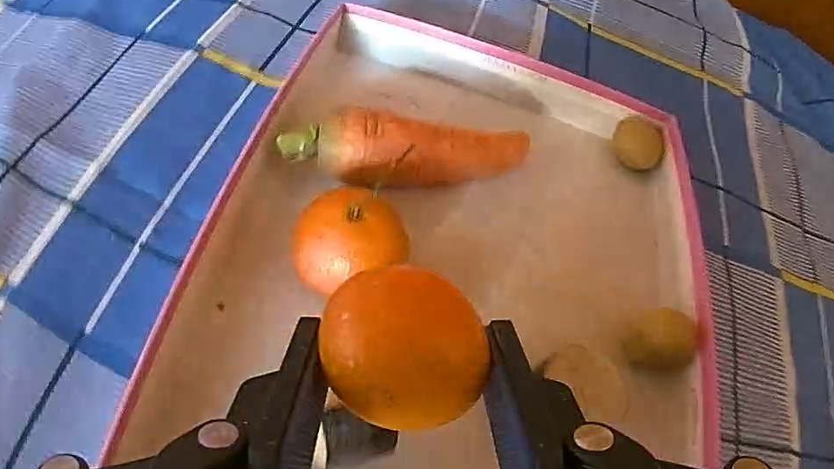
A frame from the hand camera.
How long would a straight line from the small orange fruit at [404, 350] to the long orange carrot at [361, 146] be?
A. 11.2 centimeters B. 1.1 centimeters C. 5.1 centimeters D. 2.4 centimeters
A.
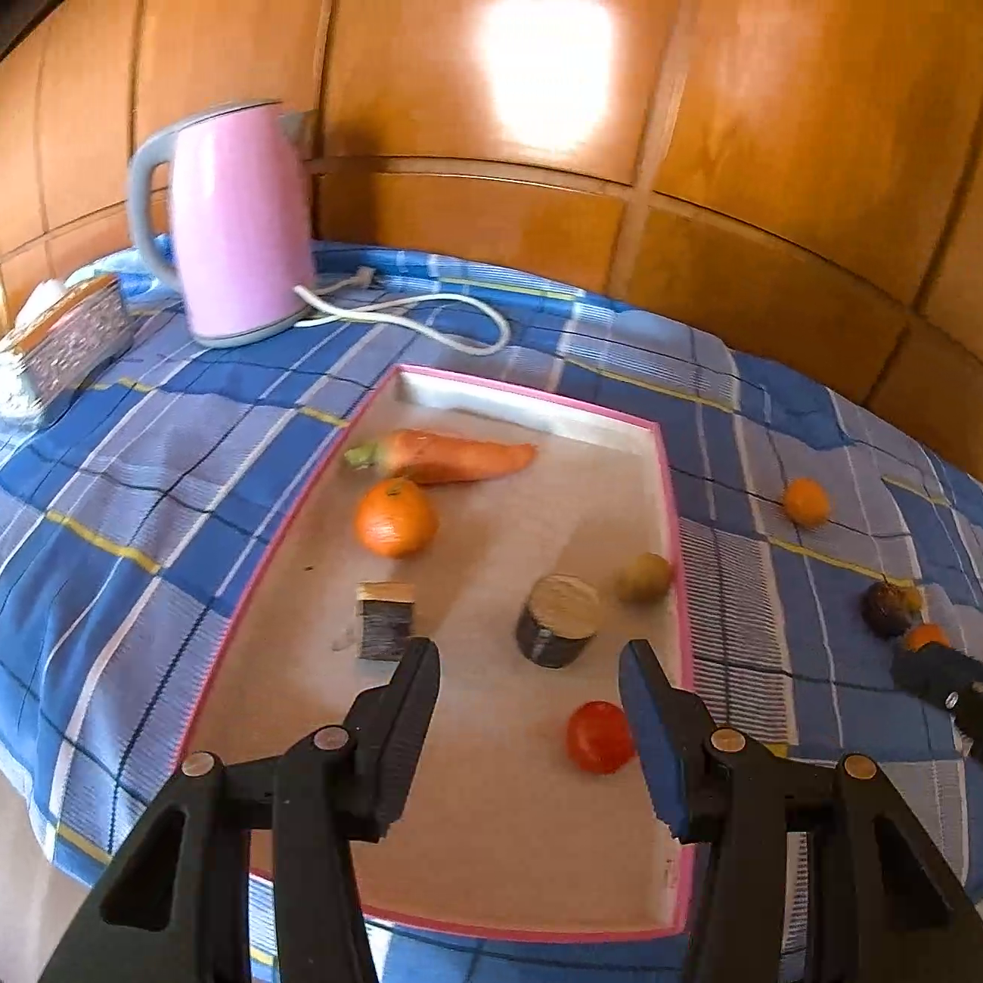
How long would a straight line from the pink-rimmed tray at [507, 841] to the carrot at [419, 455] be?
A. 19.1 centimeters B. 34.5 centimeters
A.
